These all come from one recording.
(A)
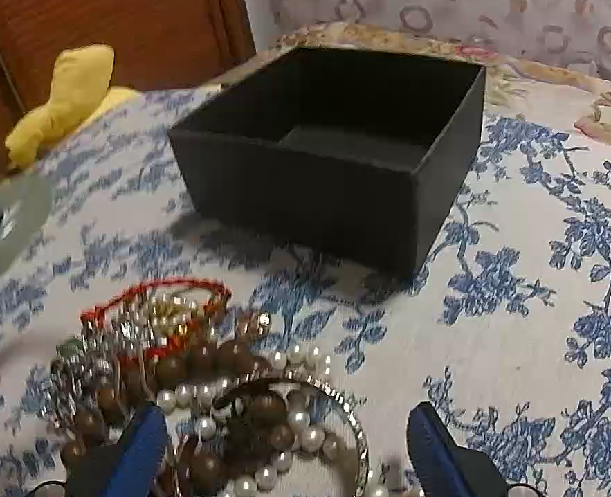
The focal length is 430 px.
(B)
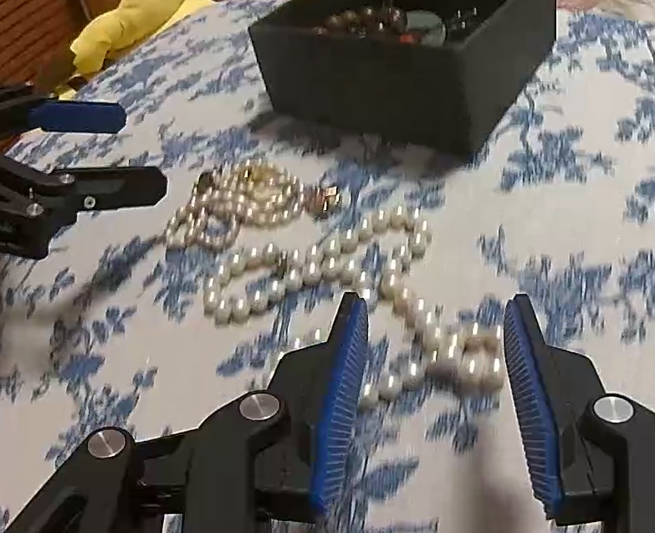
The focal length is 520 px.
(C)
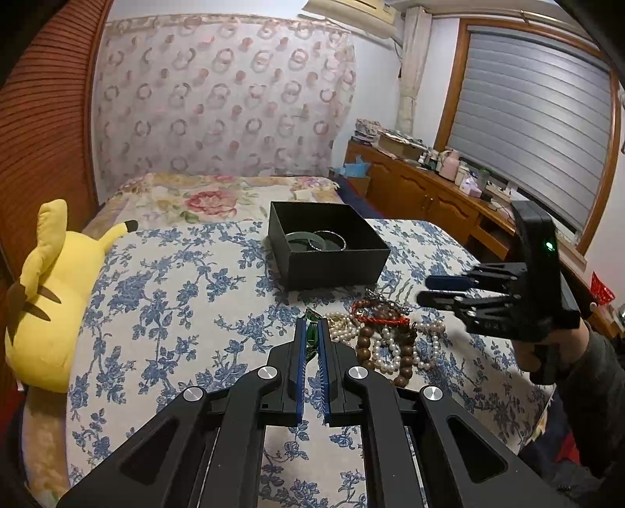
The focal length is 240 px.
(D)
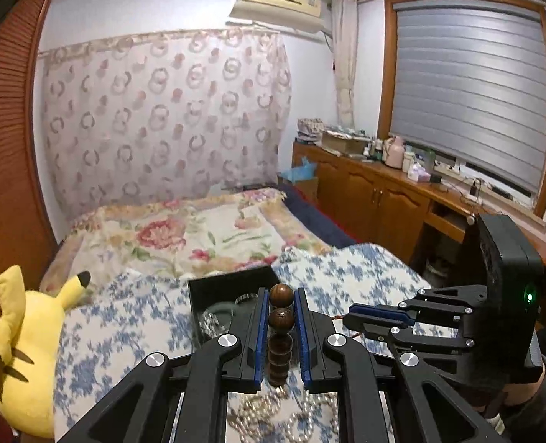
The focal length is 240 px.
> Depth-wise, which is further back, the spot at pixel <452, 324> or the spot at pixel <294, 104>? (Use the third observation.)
the spot at pixel <294, 104>
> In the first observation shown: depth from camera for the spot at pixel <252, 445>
12.7 cm
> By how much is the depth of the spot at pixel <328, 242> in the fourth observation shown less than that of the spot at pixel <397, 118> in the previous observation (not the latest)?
85.2 cm
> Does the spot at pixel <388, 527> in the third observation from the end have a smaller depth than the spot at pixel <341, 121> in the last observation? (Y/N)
Y
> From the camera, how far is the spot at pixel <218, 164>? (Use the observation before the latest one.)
184.9 cm
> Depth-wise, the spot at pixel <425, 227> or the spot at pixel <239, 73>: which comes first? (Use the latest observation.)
the spot at pixel <425, 227>
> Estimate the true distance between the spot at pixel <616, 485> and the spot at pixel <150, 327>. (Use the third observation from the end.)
18.7 cm
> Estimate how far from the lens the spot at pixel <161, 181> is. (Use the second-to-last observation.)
107.4 cm
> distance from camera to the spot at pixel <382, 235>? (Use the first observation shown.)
17.1 cm
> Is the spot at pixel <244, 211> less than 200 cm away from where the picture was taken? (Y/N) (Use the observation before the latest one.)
Y
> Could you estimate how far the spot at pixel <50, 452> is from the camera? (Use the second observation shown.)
18.0 cm
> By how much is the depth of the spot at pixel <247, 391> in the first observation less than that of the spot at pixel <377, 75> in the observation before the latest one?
164.6 cm
